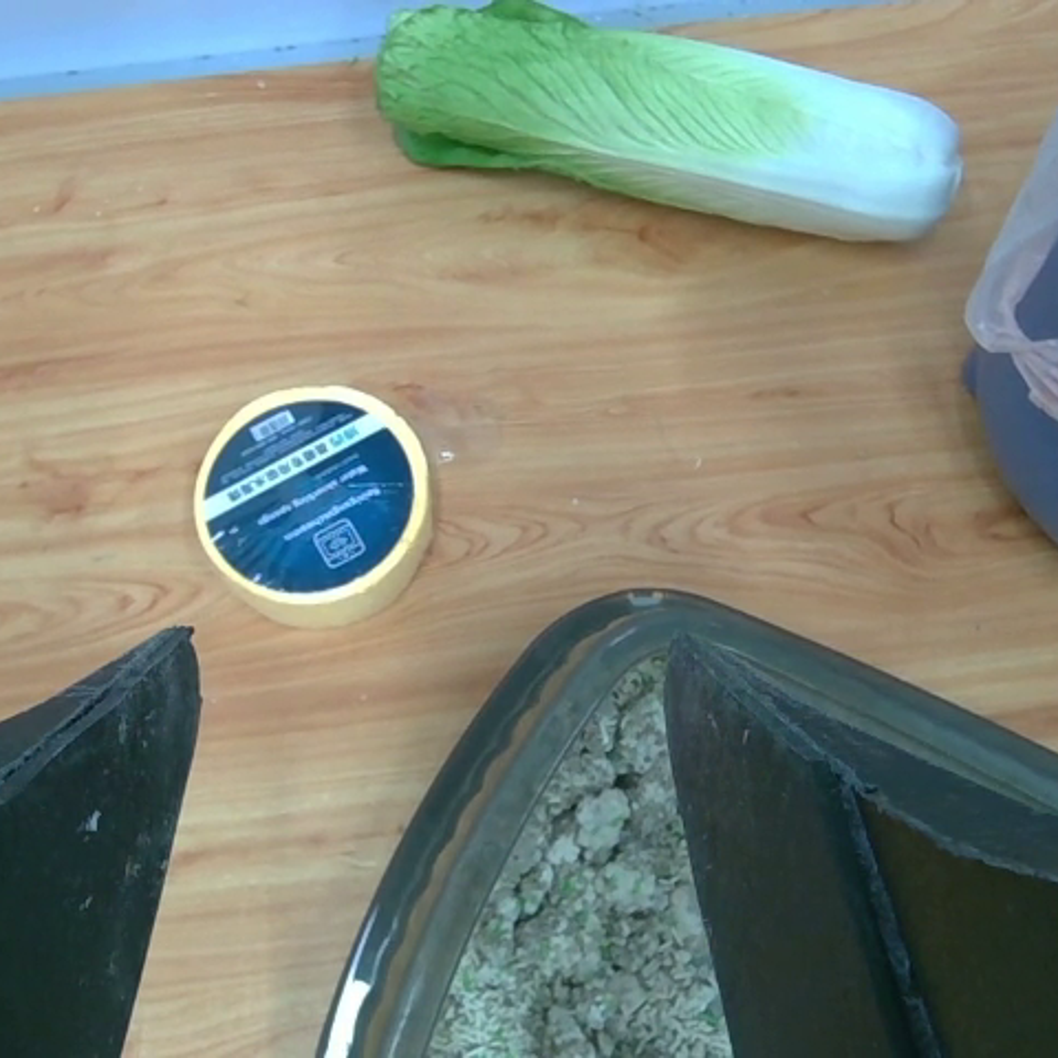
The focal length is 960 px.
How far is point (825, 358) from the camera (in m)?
0.49
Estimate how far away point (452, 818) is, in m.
0.31
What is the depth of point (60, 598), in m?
0.46
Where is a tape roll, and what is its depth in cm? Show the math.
Location: (314, 486)
Edge pixels: (312, 389), (312, 627)
Apparent span = 627 - 389 = 238 px
Physical span ~ 11.1 cm
Distance = focal length * physical span / apparent span = 960 * 11.1 / 238 = 44.8 cm
